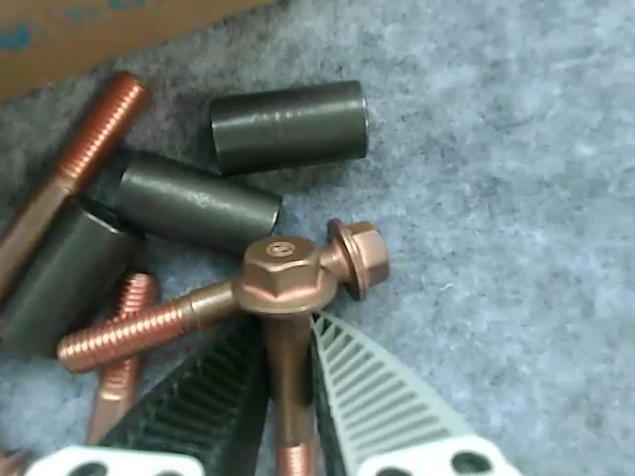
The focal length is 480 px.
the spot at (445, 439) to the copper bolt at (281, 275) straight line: 4.1 cm
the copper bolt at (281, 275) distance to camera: 9.3 cm
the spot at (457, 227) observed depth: 12.4 cm
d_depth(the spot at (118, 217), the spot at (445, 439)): 2.6 cm
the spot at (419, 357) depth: 12.5 cm
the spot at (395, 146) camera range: 12.1 cm
